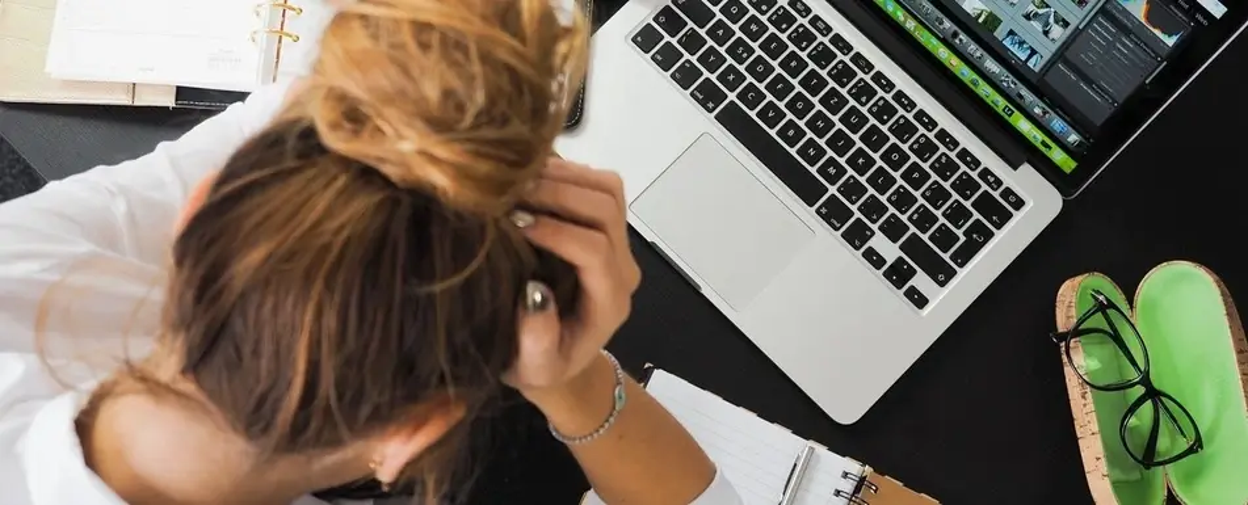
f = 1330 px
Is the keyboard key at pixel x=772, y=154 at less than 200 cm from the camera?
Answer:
Yes.
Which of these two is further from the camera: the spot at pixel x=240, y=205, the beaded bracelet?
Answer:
The beaded bracelet.
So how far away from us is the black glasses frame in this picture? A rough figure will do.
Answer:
90 cm.
